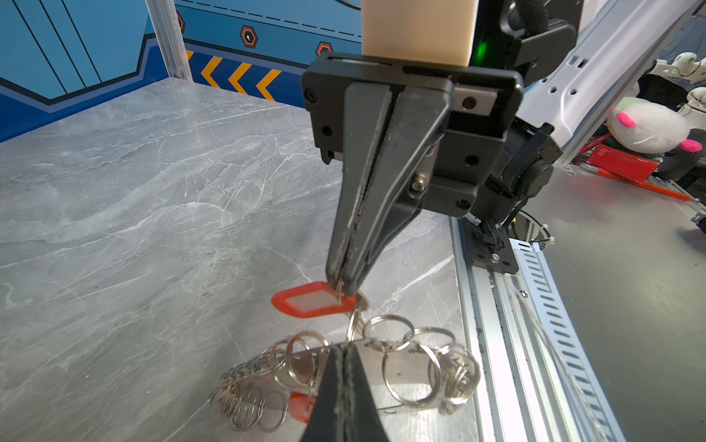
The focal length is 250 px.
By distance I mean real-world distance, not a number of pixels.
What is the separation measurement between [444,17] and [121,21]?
0.764 metres

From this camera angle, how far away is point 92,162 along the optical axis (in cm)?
37.7

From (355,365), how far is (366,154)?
7.0cm

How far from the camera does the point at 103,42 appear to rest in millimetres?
520

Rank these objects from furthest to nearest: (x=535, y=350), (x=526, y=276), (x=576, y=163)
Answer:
1. (x=576, y=163)
2. (x=526, y=276)
3. (x=535, y=350)

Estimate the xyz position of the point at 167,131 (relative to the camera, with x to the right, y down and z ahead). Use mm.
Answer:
(-328, -147, 461)

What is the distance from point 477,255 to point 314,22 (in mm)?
570

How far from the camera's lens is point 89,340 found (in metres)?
0.218

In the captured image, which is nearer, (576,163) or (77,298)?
(77,298)

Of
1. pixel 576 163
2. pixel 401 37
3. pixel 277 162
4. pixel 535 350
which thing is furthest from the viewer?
pixel 576 163

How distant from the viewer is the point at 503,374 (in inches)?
9.78

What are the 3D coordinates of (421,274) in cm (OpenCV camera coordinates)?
(9.8, 6.9, 31.5)

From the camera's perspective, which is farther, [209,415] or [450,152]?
[209,415]

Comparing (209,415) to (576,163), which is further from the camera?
(576,163)

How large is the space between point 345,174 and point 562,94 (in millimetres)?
313

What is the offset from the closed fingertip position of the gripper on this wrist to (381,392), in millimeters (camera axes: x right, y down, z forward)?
(34, 96, 126)

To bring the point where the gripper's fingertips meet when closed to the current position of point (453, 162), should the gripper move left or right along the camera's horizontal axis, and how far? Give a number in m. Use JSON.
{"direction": "right", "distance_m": 0.058}

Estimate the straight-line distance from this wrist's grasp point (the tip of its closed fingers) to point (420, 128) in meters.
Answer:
0.088

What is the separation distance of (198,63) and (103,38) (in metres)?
0.194

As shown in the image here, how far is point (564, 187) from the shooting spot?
513mm

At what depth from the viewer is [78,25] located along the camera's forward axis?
474 millimetres

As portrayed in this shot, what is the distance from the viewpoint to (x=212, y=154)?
43.1 cm

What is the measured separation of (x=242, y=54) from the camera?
63.7 centimetres

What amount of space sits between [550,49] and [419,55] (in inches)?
4.99

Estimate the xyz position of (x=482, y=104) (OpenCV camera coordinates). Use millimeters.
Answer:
(63, -48, 113)

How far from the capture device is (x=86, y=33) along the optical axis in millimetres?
489

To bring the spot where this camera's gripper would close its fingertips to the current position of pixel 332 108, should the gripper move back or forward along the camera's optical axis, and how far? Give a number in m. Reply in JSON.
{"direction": "forward", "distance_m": 0.034}
